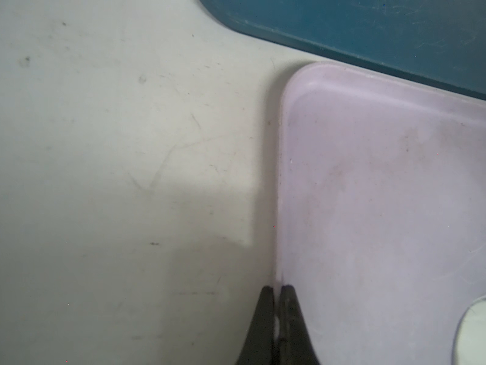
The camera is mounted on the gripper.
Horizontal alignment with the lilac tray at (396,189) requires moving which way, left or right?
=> Right, judging by the image.
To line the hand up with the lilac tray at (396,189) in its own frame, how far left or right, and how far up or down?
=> You'd move 74 millimeters right and 26 millimeters up.
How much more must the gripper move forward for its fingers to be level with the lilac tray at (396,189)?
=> Around 45 millimeters to go.
